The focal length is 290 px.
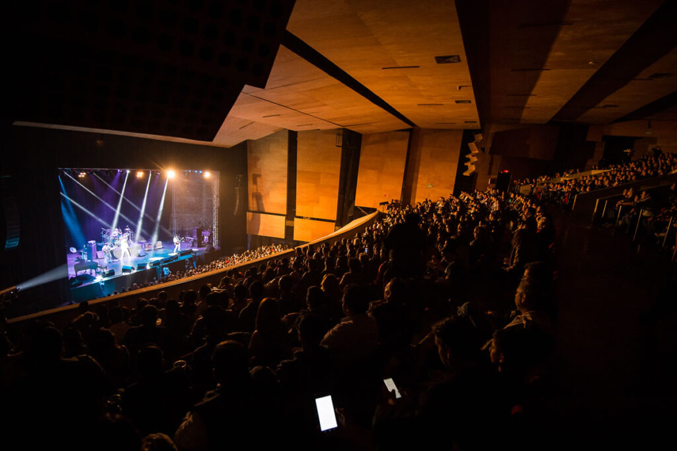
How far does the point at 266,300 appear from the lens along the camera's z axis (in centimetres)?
247

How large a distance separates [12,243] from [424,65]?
12008mm

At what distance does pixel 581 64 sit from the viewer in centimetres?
587

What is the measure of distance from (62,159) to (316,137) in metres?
10.7

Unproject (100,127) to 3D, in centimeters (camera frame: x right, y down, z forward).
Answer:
(-308, -126, 374)

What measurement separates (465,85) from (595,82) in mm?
3611

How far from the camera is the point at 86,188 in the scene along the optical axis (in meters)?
17.4

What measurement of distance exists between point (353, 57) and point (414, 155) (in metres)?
11.2

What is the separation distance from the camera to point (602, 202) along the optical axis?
9.30 metres

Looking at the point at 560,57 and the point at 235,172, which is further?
the point at 235,172

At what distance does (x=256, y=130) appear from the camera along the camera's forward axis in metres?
13.7

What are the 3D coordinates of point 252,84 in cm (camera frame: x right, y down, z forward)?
(-108, -177, 362)

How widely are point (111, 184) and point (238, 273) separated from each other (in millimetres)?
16756

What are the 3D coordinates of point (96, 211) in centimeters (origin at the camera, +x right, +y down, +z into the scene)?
(-1505, -89, 1802)

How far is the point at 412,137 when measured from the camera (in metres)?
16.0

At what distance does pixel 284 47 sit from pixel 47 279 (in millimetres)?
10895

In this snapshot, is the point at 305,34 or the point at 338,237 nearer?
the point at 305,34

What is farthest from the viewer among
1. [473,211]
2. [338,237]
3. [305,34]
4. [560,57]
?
[338,237]

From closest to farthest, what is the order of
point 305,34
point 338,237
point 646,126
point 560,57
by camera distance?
point 305,34 < point 560,57 < point 338,237 < point 646,126

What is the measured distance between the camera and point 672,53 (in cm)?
550

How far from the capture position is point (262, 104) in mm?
8969

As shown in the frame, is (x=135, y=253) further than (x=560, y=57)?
Yes

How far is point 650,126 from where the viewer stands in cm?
1351
